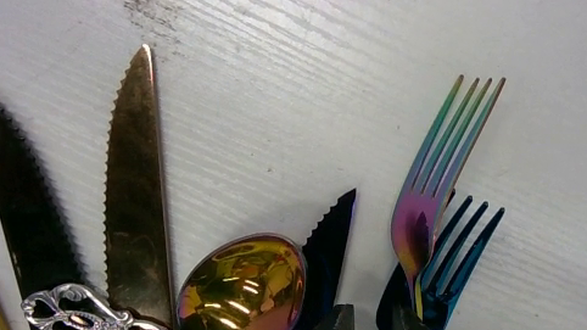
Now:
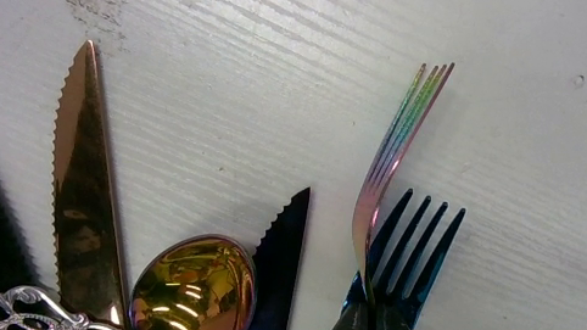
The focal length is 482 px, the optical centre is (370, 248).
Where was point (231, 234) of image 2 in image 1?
[280, 233]
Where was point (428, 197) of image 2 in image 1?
[469, 197]
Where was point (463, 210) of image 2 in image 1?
[502, 209]
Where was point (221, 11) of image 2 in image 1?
[273, 18]
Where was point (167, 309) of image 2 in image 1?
[218, 306]
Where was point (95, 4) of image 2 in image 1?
[152, 9]
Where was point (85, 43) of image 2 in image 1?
[142, 47]
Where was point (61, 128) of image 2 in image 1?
[116, 129]
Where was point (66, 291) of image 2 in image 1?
[114, 289]
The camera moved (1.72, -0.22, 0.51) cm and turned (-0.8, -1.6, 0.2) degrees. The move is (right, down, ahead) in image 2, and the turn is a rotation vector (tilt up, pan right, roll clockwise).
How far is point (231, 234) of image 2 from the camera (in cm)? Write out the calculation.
In image 1: (280, 233)
Lens distortion: small
With the camera's turn undone = (280, 233) rotated by (0.8, 1.6, -0.2) degrees = (294, 227)
Shift in x = 294 − 231 = 63 px
Pixels from centre = 294 − 370 = -76 px
Depth = (focal length × move right − pixels from centre × move ahead) ÷ shift = (482 × 1.72 − (-76) × 0.51) ÷ 63 = (829.04 − (-38.76)) ÷ 63 = 867.8 ÷ 63 = 13.8 cm
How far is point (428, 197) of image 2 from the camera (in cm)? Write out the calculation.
In image 1: (469, 197)
Lens distortion: small
With the camera's turn undone = (469, 197) rotated by (0.8, 1.6, -0.2) degrees = (483, 189)
Shift in x = 483 − 428 = 55 px
Pixels from centre = 483 − 370 = 113 px
Depth = (focal length × move right − pixels from centre × move ahead) ÷ shift = (482 × 1.72 − 113 × 0.51) ÷ 55 = (829.04 − 57.63) ÷ 55 = 771.41 ÷ 55 = 14.0 cm
